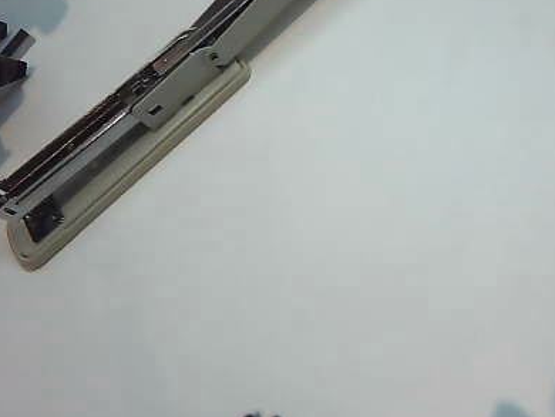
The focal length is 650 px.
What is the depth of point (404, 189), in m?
0.283
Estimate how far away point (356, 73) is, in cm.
31.6
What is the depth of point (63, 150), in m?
0.332
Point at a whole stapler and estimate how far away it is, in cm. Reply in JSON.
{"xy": [73, 180], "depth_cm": 34.7}
